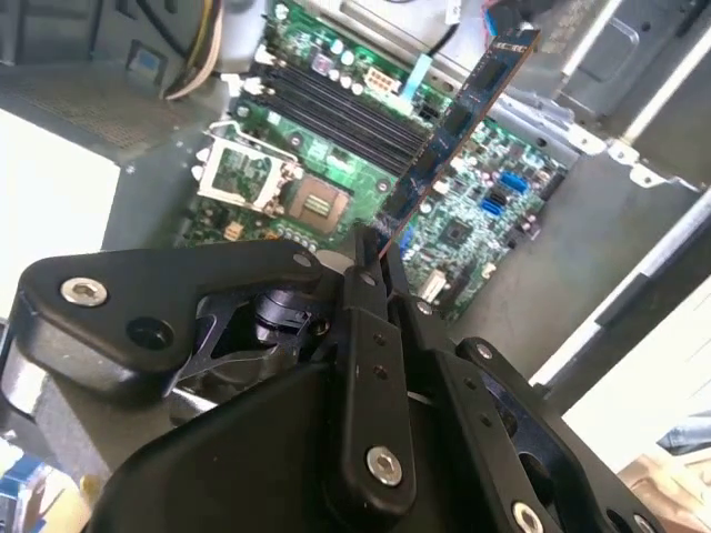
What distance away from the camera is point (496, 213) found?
0.345 m

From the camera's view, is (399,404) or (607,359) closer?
(399,404)

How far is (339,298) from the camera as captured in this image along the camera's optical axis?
0.381ft

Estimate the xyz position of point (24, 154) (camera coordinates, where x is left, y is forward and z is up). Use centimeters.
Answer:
(15.1, 19.9, 5.1)

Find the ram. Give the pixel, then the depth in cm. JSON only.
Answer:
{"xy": [462, 123], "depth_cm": 13.9}

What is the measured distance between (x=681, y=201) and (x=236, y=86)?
11.22 inches

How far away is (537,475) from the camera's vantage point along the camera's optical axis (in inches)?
3.54

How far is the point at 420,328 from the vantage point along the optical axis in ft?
0.371

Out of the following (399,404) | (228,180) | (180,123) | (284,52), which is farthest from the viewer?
(228,180)

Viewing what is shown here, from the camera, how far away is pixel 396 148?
32.7 cm

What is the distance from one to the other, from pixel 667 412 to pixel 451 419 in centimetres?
51.9

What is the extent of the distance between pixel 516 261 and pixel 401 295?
25.2cm

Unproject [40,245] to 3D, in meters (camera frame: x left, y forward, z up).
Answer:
(0.159, 0.220, 0.010)

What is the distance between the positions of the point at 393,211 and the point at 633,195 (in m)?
0.191

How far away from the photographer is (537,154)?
32.8 cm

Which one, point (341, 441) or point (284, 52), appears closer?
point (341, 441)

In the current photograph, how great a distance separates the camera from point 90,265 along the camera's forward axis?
76 mm

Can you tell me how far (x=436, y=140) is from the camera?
0.149 meters
